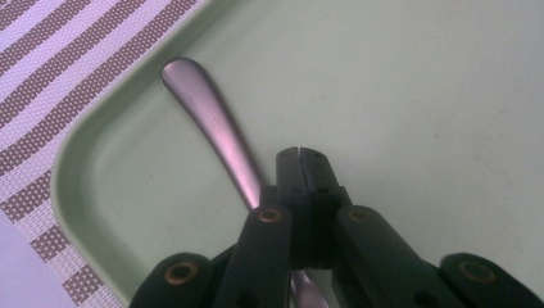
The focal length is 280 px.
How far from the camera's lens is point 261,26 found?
13.1cm

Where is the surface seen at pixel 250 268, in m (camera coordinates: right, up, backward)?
(-0.004, -0.022, -0.055)

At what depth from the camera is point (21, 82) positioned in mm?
135

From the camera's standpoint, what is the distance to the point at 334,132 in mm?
119

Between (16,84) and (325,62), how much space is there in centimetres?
14.9

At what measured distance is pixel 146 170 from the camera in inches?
4.71

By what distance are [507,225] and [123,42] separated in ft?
0.614

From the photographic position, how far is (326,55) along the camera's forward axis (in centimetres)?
12.6

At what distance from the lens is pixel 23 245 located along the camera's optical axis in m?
0.117

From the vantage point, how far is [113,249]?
11.0cm

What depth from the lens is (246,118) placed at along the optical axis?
0.401 ft

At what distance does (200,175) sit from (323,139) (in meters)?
0.054

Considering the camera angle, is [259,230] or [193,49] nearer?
[259,230]

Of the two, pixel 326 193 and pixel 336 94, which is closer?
pixel 326 193

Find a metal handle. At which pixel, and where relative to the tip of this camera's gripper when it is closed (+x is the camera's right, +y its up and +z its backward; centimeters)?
[212,128], offset (-3.5, 1.8, -0.5)

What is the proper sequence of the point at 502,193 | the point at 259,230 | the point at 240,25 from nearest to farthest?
the point at 259,230
the point at 502,193
the point at 240,25

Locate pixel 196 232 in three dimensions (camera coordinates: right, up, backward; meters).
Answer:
(-0.031, -0.032, -0.113)

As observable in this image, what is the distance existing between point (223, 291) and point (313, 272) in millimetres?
49
